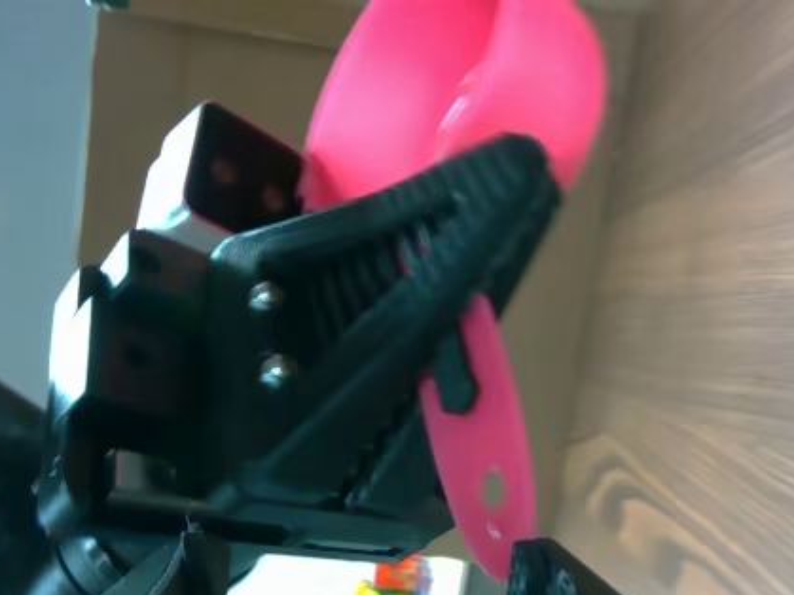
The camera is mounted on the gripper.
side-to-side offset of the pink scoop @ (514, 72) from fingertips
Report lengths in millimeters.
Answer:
Right 34 mm.
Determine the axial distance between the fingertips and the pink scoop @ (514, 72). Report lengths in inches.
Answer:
3.2 in.
